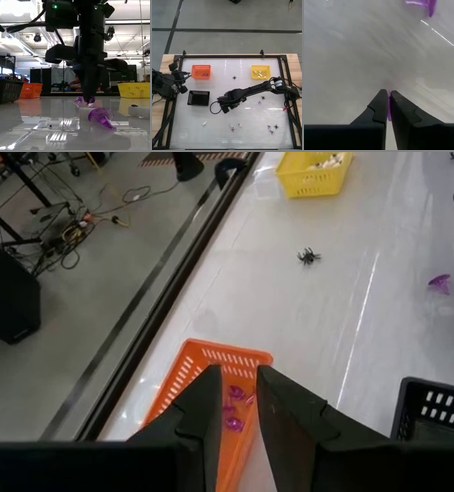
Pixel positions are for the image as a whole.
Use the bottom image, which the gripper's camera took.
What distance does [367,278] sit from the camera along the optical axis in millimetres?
403

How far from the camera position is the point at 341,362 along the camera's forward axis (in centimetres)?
34.9

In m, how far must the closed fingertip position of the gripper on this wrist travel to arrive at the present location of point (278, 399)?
0.031

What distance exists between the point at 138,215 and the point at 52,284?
3.076 ft

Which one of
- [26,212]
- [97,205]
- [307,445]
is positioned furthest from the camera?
[26,212]

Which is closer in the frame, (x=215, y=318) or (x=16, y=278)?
(x=215, y=318)

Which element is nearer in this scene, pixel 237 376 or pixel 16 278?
pixel 237 376

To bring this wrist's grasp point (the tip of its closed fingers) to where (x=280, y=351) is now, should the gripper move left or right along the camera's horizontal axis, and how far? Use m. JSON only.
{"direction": "right", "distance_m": 0.061}

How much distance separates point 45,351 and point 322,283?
2.067 m

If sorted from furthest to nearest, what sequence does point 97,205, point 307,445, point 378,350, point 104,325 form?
point 97,205 → point 104,325 → point 378,350 → point 307,445

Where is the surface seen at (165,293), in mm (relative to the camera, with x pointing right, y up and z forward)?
(-102, 48, 505)

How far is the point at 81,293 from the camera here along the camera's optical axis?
2234mm

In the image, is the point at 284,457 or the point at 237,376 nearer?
the point at 284,457

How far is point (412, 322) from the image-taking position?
0.349 meters

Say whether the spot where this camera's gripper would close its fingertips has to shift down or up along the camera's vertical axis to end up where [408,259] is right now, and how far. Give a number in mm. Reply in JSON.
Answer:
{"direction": "up", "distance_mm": 99}

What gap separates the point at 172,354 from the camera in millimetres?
440

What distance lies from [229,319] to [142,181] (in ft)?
10.022

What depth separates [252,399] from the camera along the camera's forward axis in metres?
0.352

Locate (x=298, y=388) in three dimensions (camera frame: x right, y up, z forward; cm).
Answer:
(2.0, -1.9, 8.6)

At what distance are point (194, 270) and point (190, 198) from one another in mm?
2175

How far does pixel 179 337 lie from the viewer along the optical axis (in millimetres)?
454

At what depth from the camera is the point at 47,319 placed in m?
2.186

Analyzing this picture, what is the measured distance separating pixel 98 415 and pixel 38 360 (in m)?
1.880

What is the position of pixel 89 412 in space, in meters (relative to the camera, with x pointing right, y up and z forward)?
(-0.189, -0.125, 0.409)

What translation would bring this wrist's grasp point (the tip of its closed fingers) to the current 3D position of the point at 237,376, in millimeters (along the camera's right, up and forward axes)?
(7, -46, 262)

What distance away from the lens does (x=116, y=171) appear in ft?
11.142

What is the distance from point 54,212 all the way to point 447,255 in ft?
11.729
